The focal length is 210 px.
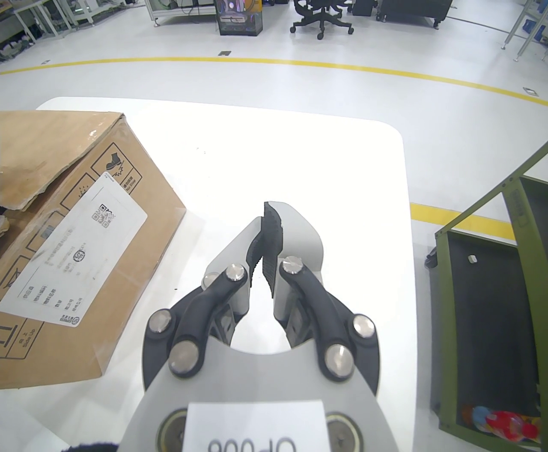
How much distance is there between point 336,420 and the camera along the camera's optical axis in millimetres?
50

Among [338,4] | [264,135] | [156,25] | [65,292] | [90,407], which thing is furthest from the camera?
[156,25]

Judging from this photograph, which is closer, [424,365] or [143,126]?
[143,126]

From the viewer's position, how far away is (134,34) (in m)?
2.619

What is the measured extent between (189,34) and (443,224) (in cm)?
326.0

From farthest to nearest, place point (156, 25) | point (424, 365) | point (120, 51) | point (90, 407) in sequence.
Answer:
point (156, 25) > point (120, 51) > point (424, 365) > point (90, 407)

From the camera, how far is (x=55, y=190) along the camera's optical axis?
0.502 feet

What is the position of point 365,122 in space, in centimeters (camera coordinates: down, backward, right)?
(-20.1, -40.3, 20.9)

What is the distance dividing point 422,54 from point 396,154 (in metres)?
2.493

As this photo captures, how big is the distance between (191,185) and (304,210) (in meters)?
0.196

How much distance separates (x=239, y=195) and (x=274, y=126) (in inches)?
7.14

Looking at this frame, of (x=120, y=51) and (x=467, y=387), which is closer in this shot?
(x=467, y=387)

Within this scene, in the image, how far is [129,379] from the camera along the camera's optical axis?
22.2 centimetres

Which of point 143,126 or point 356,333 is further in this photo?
point 143,126

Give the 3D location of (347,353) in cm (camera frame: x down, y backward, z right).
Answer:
(3.9, -5.9, 2.5)

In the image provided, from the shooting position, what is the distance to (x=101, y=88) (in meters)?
1.865

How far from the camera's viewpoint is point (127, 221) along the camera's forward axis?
223 millimetres

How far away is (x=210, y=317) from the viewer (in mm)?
70

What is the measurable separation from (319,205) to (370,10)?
11.920ft

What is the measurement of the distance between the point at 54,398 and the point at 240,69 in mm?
2254

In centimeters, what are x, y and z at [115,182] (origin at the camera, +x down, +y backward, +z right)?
(-3.8, -19.9, -14.5)

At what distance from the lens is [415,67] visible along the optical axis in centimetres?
167.9

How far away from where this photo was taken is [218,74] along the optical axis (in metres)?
1.798
